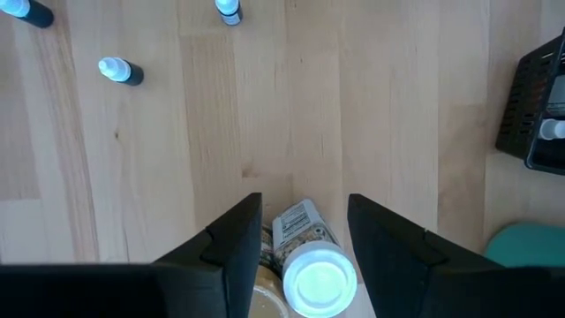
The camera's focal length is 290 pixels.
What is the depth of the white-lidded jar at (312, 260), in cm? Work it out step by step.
Actual size ≈ 3.9 cm
Opposite edges: (282, 281), (337, 245)
Size in pixels = √((337 - 282)² + (281 - 245)²) = 66 px
Depth = focal length × actual size / size in pixels = 290 × 3.9 / 66 = 17.1 cm
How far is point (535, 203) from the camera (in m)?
0.282
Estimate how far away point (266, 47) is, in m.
0.257
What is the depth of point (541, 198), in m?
0.282
